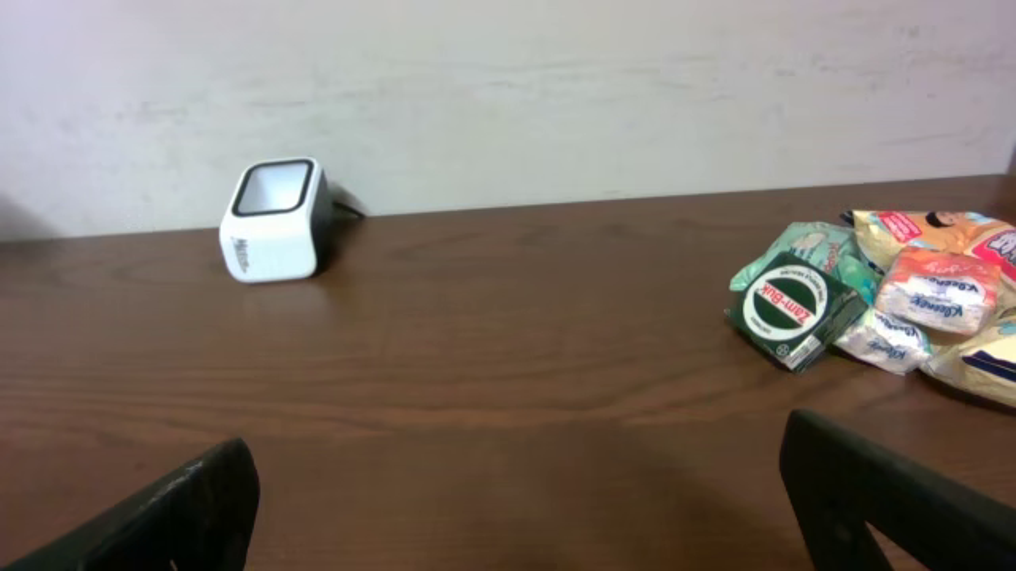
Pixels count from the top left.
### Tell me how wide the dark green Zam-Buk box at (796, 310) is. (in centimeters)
~6.2 cm

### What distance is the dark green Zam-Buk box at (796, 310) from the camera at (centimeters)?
~33.6 cm

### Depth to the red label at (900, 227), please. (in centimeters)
~36.8 cm

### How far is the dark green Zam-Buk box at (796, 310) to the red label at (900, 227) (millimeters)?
~115 mm

